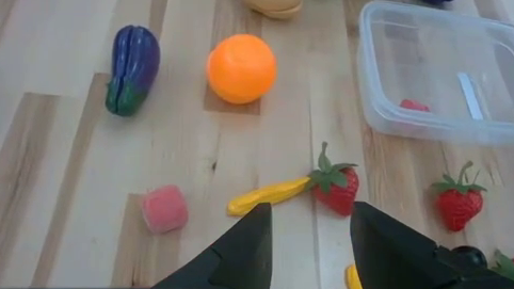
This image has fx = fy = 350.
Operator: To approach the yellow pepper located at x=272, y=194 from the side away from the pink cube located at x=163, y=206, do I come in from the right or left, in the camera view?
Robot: right
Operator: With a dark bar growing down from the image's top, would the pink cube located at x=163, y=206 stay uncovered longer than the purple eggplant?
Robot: yes
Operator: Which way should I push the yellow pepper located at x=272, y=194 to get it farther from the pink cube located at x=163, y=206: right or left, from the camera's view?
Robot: right
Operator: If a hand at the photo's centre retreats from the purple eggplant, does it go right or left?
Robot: right
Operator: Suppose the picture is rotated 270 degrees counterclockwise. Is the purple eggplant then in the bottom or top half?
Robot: top
